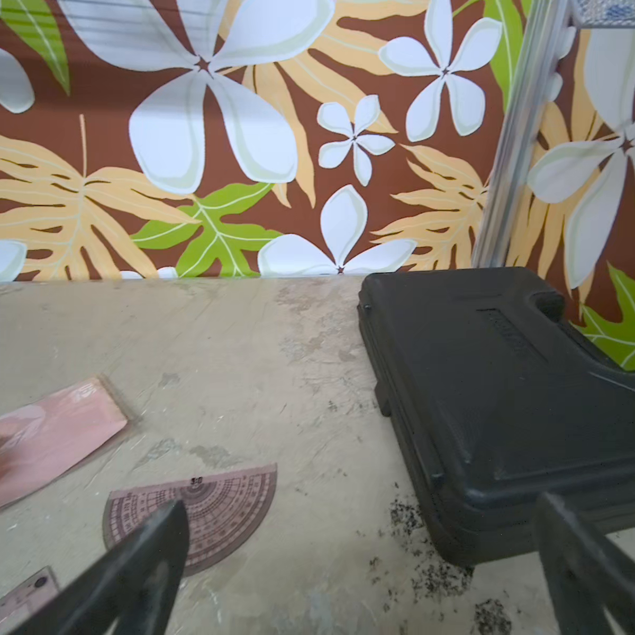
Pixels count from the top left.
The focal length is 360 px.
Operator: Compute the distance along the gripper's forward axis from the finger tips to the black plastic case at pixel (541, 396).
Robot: about 115mm
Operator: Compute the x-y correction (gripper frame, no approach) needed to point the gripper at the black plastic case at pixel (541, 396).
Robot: 111mm right, 52mm down
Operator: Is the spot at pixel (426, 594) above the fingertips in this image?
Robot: no
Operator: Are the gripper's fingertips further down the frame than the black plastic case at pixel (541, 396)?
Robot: yes
